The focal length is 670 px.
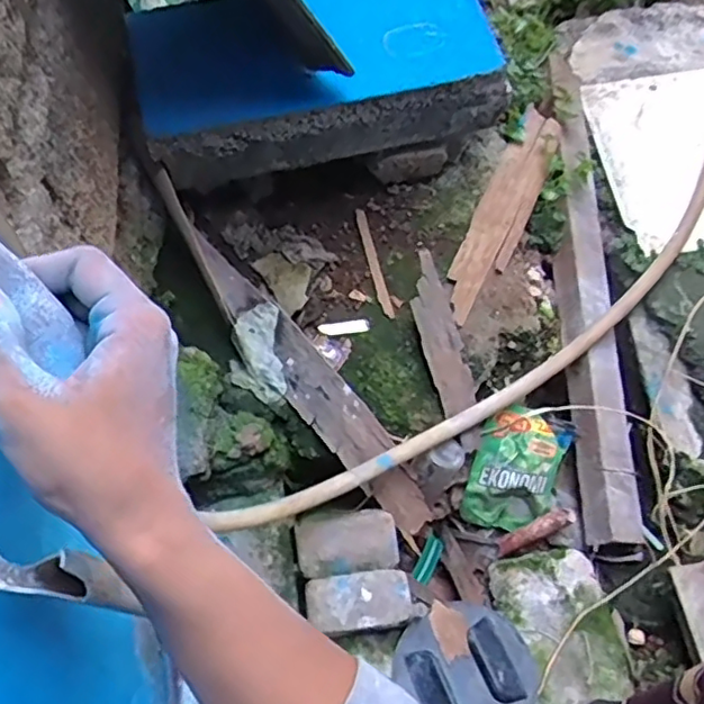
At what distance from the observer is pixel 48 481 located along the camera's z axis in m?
0.248

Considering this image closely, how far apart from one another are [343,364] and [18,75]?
0.421 meters

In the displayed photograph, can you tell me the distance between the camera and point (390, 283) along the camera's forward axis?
0.781m

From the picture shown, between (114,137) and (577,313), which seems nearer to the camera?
(114,137)

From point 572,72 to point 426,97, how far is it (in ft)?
1.119

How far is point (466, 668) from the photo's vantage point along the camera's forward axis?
2.141ft

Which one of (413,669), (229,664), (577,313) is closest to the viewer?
(229,664)

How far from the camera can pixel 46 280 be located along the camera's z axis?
28.2 centimetres

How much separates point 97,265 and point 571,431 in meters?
0.613

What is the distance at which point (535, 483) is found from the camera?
29.65 inches

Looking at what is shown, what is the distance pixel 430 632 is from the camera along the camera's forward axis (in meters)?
0.670

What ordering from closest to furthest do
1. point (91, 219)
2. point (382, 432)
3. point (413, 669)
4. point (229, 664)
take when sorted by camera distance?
point (229, 664) → point (91, 219) → point (413, 669) → point (382, 432)

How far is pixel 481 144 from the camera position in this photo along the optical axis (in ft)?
2.784

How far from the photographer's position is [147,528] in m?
0.256

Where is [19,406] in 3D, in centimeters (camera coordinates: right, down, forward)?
(-12.2, 2.0, 24.7)

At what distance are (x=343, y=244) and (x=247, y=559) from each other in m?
0.375

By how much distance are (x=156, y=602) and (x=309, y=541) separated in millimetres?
435

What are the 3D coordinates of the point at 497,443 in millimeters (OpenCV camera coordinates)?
(164, 103, 755)

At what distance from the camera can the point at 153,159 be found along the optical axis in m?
0.696

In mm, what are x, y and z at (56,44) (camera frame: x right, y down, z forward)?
(-234, -244, 530)

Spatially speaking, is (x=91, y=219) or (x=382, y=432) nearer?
(x=91, y=219)

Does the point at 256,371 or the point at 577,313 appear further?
the point at 577,313

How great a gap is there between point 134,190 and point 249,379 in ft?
0.779
